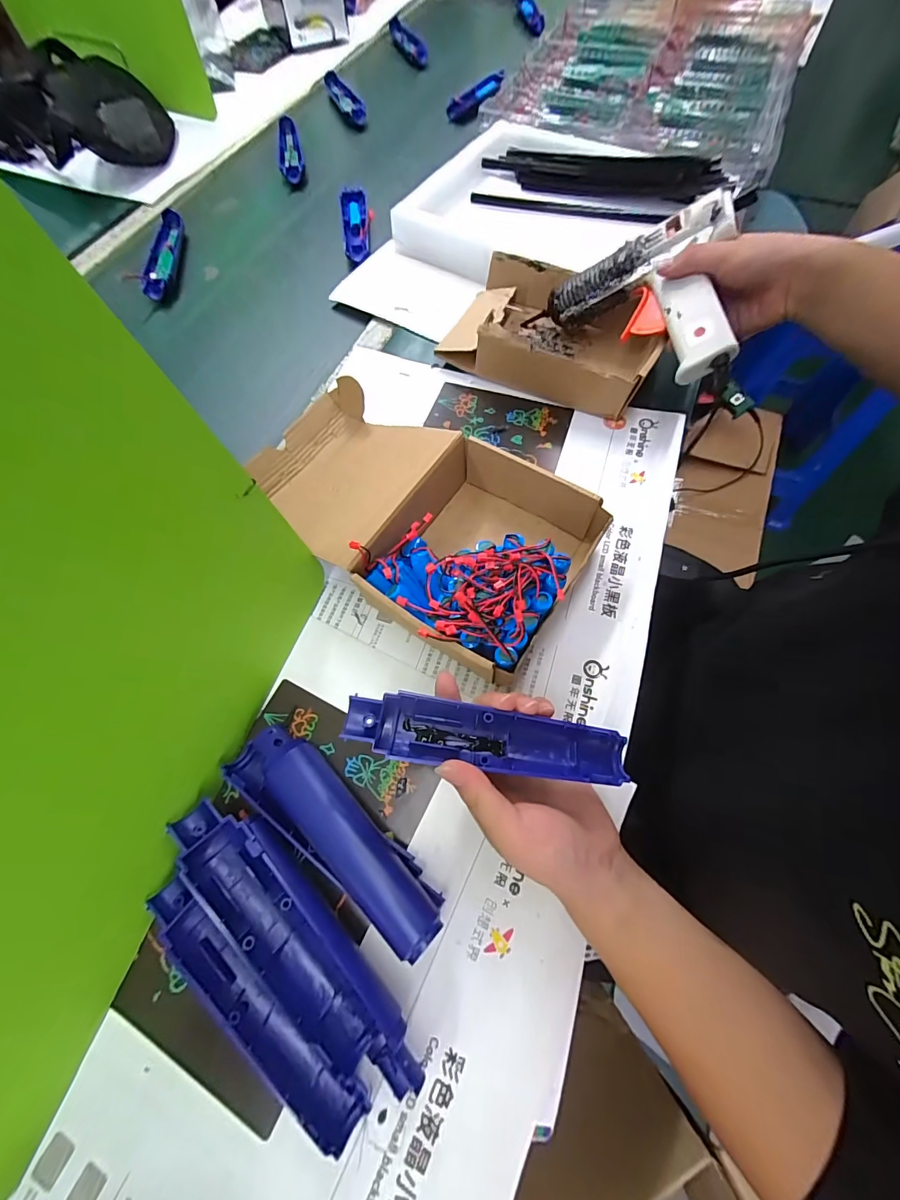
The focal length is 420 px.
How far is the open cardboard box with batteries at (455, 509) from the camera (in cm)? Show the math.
Endpoints: (290, 427), (561, 599)
Real size ≈ 27.6 cm
Apparent size = √((561 − 290)² + (599 − 427)²) = 321 px
Distance from the camera = focal length × real size ÷ apparent size = 420 × 27.6 ÷ 321 = 36.1 cm
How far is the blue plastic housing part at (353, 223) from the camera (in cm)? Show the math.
Endpoints: (352, 189), (360, 264)
Real size ≈ 10.9 cm
Apparent size = √((360 − 352)² + (264 − 189)²) = 75 px
Distance from the camera = focal length × real size ÷ apparent size = 420 × 10.9 ÷ 75 = 61.0 cm
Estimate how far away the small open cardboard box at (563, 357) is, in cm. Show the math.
Endpoints: (473, 301), (645, 378)
Real size ≈ 20.8 cm
Apparent size = √((645 − 473)² + (378 − 301)²) = 188 px
Distance from the camera = focal length × real size ÷ apparent size = 420 × 20.8 ÷ 188 = 46.5 cm
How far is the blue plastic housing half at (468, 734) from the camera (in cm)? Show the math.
Endpoints: (346, 718), (623, 763)
Real size ≈ 17.3 cm
Apparent size = √((623 − 346)² + (763 − 718)²) = 281 px
Distance from the camera = focal length × real size ÷ apparent size = 420 × 17.3 ÷ 281 = 25.9 cm
